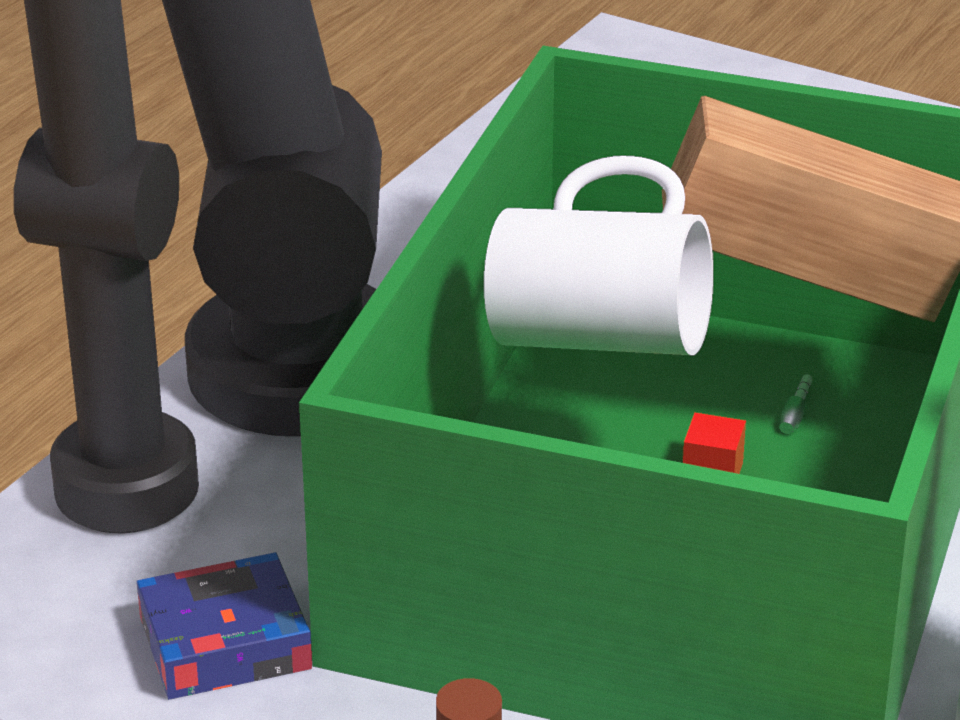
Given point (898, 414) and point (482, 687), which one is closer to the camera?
point (482, 687)

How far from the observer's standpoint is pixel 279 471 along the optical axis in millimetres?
1495

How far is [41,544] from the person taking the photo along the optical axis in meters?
1.44

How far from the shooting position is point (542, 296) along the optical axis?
4.435 ft

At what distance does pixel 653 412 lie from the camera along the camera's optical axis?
1538 mm

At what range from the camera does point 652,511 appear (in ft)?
4.01

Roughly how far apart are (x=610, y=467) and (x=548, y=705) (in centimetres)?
16.1

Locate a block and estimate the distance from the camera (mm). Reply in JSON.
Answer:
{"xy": [821, 209], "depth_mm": 1388}

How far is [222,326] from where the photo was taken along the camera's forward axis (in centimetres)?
155.8

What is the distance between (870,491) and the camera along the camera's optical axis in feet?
4.83

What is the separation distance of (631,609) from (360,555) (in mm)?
142

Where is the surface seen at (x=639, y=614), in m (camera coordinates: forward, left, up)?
(1.261, -0.078, -0.125)

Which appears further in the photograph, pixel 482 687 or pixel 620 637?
pixel 620 637

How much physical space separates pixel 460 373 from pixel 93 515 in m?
0.23

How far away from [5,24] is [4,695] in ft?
7.31

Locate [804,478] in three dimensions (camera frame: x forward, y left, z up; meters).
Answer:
(1.484, -0.187, -0.068)

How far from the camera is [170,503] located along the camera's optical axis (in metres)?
1.45

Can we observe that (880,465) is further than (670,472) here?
Yes
